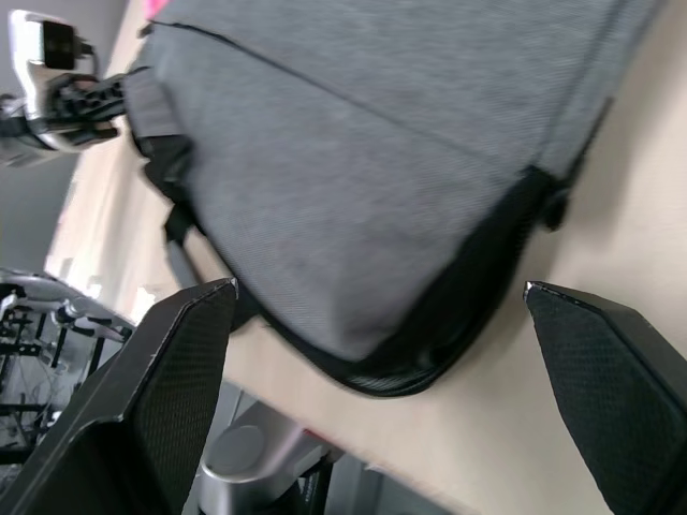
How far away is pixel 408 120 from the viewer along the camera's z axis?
0.396 feet

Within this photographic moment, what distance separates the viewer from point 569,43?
104mm

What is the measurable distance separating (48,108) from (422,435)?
37.2cm

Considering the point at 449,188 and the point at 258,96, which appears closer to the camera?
the point at 449,188

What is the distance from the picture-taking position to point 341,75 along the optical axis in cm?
13.7

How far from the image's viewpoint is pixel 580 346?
0.257ft

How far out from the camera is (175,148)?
0.669ft

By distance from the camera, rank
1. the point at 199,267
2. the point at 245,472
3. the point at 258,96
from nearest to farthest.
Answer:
the point at 258,96 → the point at 199,267 → the point at 245,472

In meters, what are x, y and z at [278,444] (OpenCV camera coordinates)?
(-0.066, 0.193, 0.427)

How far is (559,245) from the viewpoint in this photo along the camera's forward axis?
0.124 m

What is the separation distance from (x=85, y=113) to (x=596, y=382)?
391 millimetres

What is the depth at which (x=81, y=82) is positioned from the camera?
0.339 metres

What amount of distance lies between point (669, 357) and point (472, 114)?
0.073 meters

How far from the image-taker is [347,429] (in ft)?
0.556

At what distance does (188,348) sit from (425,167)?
7.7 cm

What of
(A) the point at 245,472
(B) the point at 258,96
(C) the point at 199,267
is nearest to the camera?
(B) the point at 258,96

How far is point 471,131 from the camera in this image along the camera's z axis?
111 millimetres

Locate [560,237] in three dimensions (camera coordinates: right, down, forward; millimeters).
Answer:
(64, -5, 124)

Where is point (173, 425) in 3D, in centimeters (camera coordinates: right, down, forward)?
(-2.6, 2.7, 6.5)

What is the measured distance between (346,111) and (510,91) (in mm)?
50

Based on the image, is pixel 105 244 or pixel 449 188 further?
pixel 105 244

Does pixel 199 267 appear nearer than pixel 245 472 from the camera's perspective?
Yes
